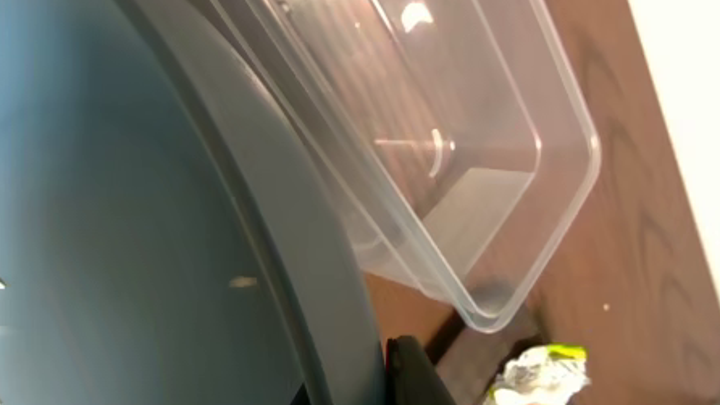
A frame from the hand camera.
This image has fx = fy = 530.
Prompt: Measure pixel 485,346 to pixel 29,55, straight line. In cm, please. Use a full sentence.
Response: A string stretched from pixel 485,346 to pixel 29,55 would measure 34.1 centimeters.

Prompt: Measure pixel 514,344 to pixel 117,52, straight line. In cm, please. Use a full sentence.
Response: A string stretched from pixel 514,344 to pixel 117,52 would measure 36.6 centimeters.

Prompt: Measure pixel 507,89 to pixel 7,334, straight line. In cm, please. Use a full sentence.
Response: A string stretched from pixel 507,89 to pixel 7,334 would measure 25.3 centimeters.

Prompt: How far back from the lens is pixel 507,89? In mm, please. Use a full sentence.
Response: The camera is separated from pixel 507,89 by 292 millimeters.

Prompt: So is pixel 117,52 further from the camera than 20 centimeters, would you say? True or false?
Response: False.

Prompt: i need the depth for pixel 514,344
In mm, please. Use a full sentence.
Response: The estimated depth of pixel 514,344 from the camera is 402 millimeters.

